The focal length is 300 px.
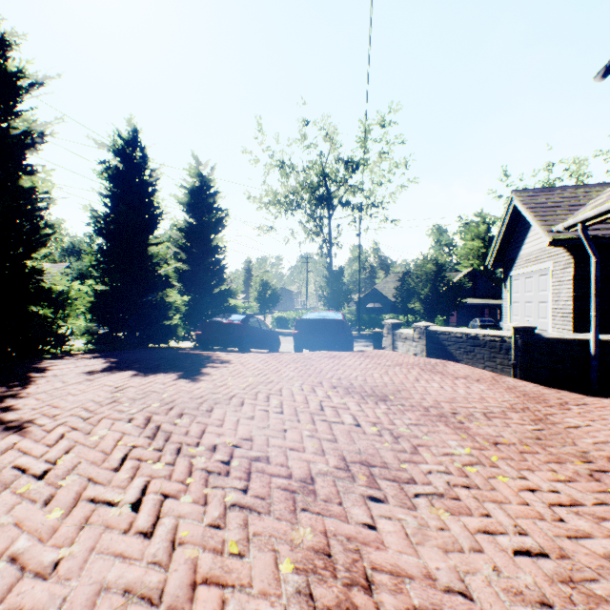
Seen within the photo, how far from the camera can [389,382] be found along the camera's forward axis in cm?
567

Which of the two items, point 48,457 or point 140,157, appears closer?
point 48,457

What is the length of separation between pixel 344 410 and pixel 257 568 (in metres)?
2.59

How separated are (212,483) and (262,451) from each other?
65 cm

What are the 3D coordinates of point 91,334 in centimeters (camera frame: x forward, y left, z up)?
(1313, 921, -125)

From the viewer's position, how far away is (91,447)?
3.12m

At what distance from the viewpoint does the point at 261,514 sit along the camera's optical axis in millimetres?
2283

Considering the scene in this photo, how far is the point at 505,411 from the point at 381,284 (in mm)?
42513

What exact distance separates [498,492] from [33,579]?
131 inches

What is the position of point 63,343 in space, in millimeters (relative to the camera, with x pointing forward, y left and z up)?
(9555, 7569, -1209)

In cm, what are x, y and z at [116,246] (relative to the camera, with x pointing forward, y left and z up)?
(1364, 842, 262)

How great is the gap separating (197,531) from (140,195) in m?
14.9

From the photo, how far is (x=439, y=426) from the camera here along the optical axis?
3912mm

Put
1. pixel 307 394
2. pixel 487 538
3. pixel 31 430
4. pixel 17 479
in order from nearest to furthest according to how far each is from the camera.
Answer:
pixel 487 538
pixel 17 479
pixel 31 430
pixel 307 394

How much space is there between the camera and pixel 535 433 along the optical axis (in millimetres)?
3861

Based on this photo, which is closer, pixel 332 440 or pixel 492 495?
pixel 492 495

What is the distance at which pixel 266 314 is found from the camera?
34.6 m

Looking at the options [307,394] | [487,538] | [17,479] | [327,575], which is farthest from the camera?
[307,394]

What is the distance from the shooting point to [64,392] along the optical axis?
16.3ft

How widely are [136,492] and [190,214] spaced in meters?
19.4

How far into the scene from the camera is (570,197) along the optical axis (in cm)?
1002

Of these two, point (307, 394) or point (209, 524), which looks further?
point (307, 394)

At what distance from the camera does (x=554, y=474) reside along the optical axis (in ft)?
9.72
